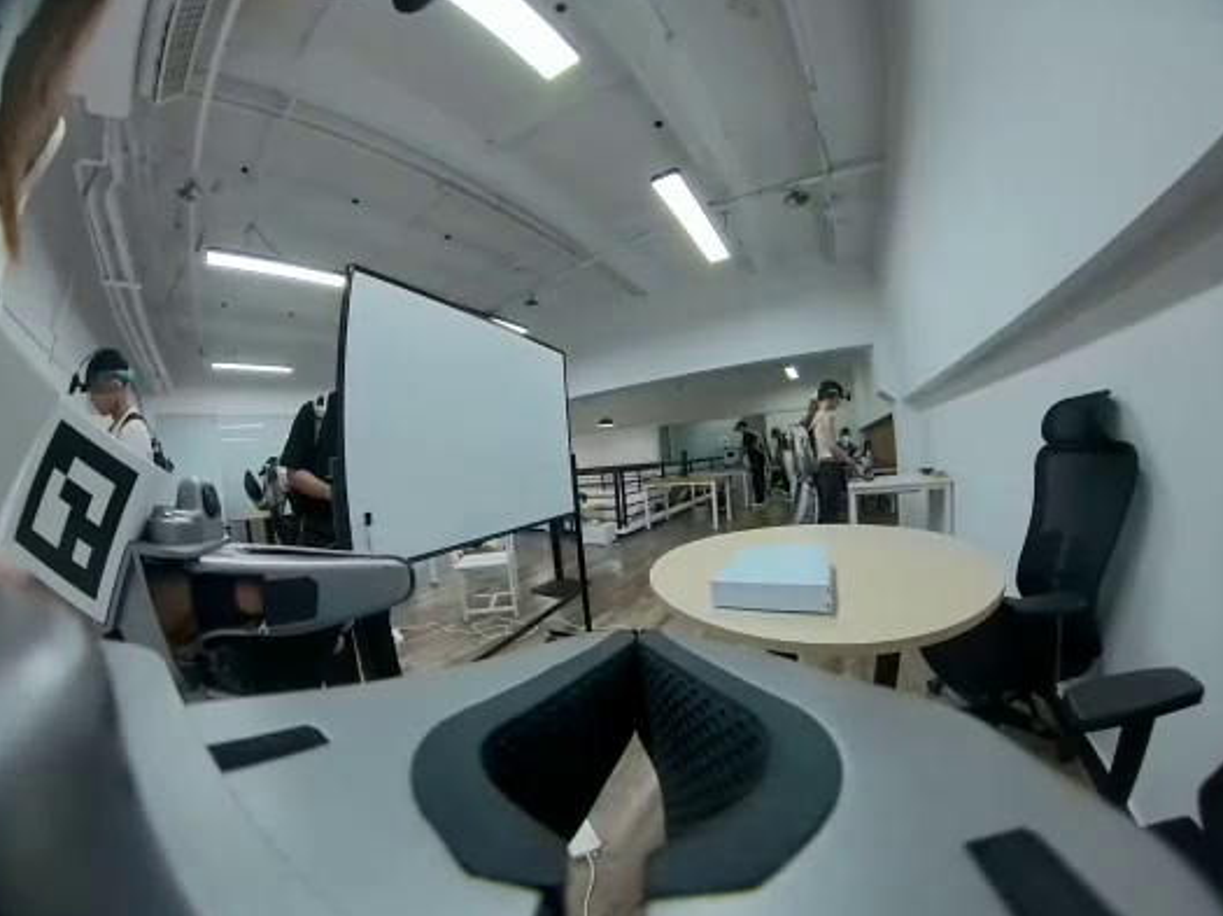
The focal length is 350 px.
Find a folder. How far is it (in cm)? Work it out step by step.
Location: (776, 576)
Edge pixels: (711, 579), (832, 579)
Span in the image = 832 - 711 = 121 px
Physical span ≈ 25.0 cm
Distance = focal length * physical span / span in the image = 350 * 25.0 / 121 = 72.3 cm
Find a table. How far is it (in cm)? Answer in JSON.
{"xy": [905, 572], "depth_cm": 75.1}
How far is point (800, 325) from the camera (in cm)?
365.6
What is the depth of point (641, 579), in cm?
311.7
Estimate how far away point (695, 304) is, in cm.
427.3
